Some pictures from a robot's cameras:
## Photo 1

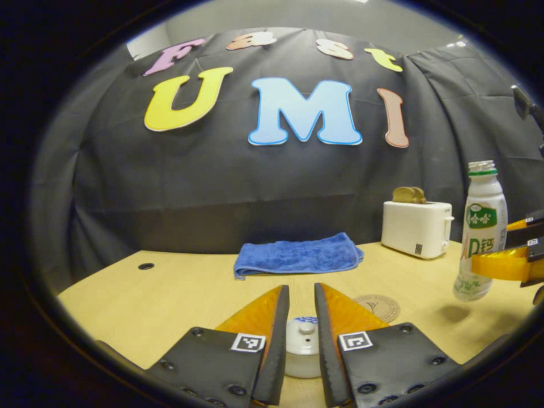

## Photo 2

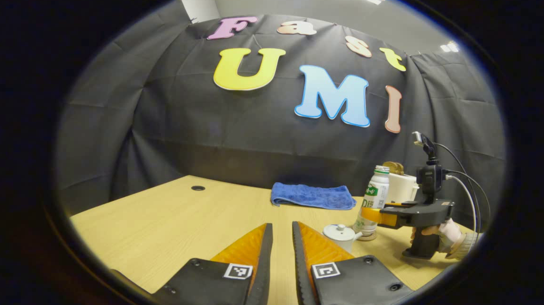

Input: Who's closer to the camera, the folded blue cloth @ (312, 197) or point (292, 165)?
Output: The folded blue cloth @ (312, 197) is closer to the camera.
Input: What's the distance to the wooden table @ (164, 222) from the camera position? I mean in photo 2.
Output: Maybe 0.259 m.
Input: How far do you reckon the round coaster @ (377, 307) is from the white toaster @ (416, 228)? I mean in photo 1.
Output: Around 0.288 m, point to point.
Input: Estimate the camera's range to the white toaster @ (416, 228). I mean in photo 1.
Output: That's 0.361 m.
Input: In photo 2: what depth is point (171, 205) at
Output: It's roughly 0.348 m from the lens.
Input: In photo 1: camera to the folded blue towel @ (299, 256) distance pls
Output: The camera is 0.467 m from the folded blue towel @ (299, 256).
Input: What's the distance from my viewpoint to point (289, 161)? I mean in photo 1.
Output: It's 0.538 m away.
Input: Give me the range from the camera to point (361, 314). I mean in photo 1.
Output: About 0.077 m.
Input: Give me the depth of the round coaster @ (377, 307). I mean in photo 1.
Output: Close to 0.215 m.
